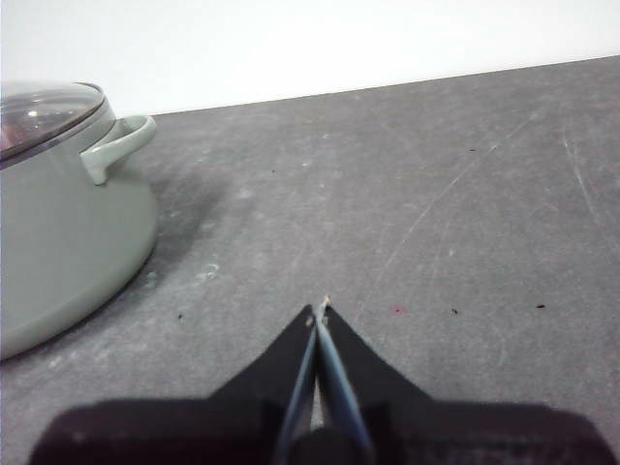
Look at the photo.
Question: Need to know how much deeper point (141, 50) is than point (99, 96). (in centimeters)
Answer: 39.4

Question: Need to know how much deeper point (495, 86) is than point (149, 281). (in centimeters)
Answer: 27.8

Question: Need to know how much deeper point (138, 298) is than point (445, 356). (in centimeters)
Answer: 9.2

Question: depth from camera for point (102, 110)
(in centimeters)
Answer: 33.1

